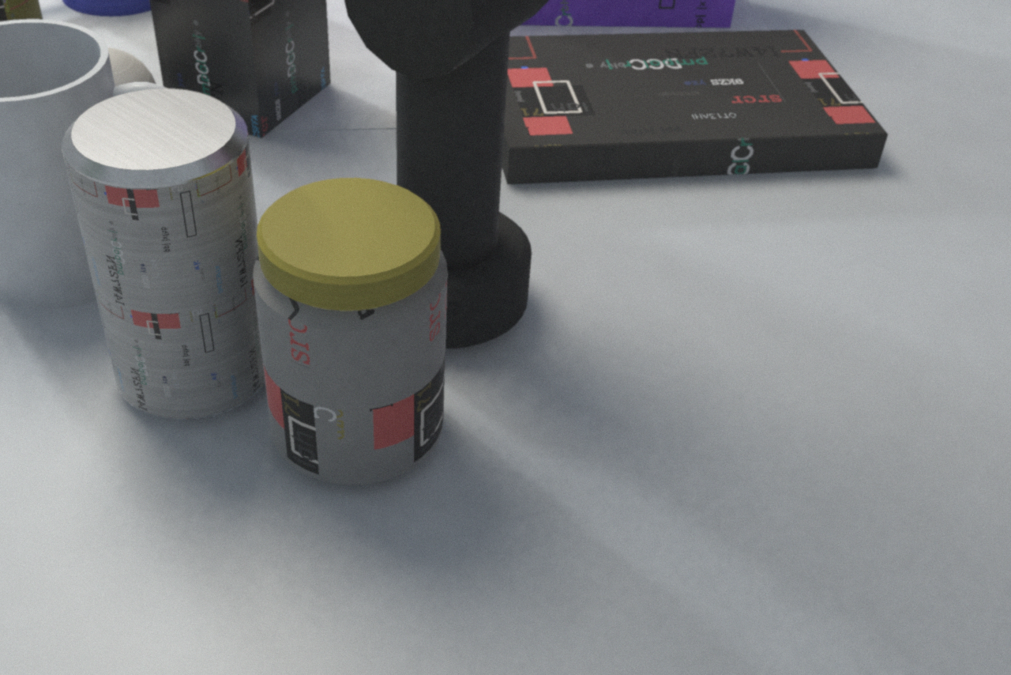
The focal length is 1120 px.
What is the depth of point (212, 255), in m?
0.42
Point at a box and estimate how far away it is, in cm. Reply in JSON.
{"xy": [679, 107], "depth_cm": 64.5}
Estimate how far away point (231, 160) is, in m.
0.41
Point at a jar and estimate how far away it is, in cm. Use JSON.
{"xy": [352, 328], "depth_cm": 38.8}
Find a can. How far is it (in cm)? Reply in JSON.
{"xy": [171, 247], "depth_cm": 40.8}
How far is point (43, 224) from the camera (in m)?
0.49
